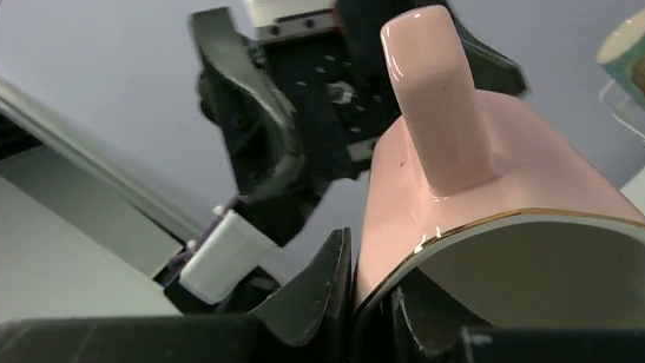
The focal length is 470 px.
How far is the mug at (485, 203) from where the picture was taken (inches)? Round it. about 4 inches
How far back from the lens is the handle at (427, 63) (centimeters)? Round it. about 10 centimeters
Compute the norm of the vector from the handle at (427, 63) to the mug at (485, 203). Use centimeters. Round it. about 3 centimeters
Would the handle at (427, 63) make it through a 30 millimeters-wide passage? yes
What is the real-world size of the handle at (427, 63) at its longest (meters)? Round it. about 0.04 meters
